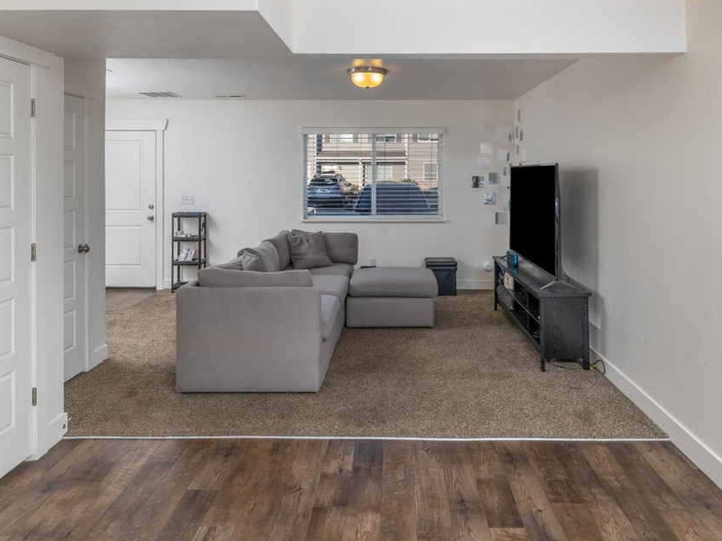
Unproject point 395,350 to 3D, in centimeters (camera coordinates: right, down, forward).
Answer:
(27, 63, 530)

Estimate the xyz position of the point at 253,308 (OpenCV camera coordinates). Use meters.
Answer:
(-0.65, 0.23, 4.11)

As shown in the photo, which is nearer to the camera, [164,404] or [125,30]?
[125,30]

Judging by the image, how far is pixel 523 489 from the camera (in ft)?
9.44

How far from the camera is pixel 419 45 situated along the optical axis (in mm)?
3347

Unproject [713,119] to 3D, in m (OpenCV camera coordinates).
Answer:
(1.56, -0.67, 3.05)

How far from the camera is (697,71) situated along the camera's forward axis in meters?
3.23

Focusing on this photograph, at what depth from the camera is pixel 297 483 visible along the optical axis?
115 inches

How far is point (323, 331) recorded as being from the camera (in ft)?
14.3

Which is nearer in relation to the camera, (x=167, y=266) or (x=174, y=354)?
(x=174, y=354)

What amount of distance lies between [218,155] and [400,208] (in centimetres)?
231

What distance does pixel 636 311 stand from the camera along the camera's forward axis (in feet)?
13.3

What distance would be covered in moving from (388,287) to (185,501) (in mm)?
3579

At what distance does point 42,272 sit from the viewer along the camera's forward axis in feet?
10.5

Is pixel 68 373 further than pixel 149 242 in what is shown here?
No

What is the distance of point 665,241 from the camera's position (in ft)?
11.8

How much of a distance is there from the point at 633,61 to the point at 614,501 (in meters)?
2.58

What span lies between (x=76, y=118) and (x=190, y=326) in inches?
62.8

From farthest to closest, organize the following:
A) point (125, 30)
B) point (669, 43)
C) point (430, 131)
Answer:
point (430, 131)
point (669, 43)
point (125, 30)

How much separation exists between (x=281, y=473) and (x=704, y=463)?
6.23 ft

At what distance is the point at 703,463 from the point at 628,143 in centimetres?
196

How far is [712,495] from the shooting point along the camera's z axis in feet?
9.34

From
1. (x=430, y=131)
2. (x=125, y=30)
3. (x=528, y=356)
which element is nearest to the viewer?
(x=125, y=30)
